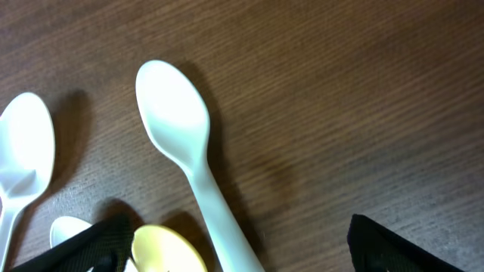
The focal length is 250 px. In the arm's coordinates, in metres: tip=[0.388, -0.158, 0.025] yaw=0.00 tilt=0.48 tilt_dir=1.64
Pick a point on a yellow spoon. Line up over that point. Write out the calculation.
Yellow spoon: pixel (165, 253)
Spot straight below the gripper: (242, 203)
Offset right in the image ≈ -0.040 m
Offset up in the image ≈ -0.026 m
Image right, in the arm's axes = (cos(yaw), sin(yaw)) = (cos(0.00), sin(0.00)) = (1.000, 0.000)
Image up, in the arm's axes = (-sin(yaw), cos(yaw)) = (0.000, 1.000)
Move = offset right · image right + offset up · image up = -0.040 · (1.000, 0.000) + (-0.026) · (0.000, 1.000) = (-0.040, -0.026) m
Goal = tip + move = (0.388, -0.158) + (-0.040, -0.026) = (0.348, -0.184) m
Length of the move = √((-0.040)² + (-0.026)²) = 0.048 m
Lined up to begin with (within 0.02 m)? 0.048 ≥ 0.02, so no
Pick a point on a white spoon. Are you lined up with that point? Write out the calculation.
White spoon: pixel (174, 112)
Spot straight below the gripper: (242, 203)
Offset right in the image ≈ -0.037 m
Offset up in the image ≈ 0.049 m
Image right, in the arm's axes = (cos(yaw), sin(yaw)) = (cos(0.00), sin(0.00)) = (1.000, 0.000)
Image up, in the arm's axes = (-sin(yaw), cos(yaw)) = (0.000, 1.000)
Move = offset right · image right + offset up · image up = -0.037 · (1.000, 0.000) + 0.049 · (0.000, 1.000) = (-0.037, 0.049) m
Goal = tip + move = (0.388, -0.158) + (-0.037, 0.049) = (0.351, -0.109) m
Length of the move = √((-0.037)² + 0.049²) = 0.061 m
Lined up (within 0.02 m)? 0.061 ≥ 0.02, so no
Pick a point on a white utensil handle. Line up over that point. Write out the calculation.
White utensil handle: pixel (237, 258)
Spot straight below the gripper: (242, 203)
Offset right in the image ≈ -0.002 m
Offset up in the image ≈ -0.026 m
Image right, in the arm's axes = (cos(yaw), sin(yaw)) = (cos(0.00), sin(0.00)) = (1.000, 0.000)
Image up, in the arm's axes = (-sin(yaw), cos(yaw)) = (0.000, 1.000)
Move = offset right · image right + offset up · image up = -0.002 · (1.000, 0.000) + (-0.026) · (0.000, 1.000) = (-0.002, -0.026) m
Goal = tip + move = (0.388, -0.158) + (-0.002, -0.026) = (0.386, -0.184) m
Length of the move = √((-0.002)² + (-0.026)²) = 0.026 m
Lined up to begin with (within 0.02 m)? 0.026 ≥ 0.02, so no
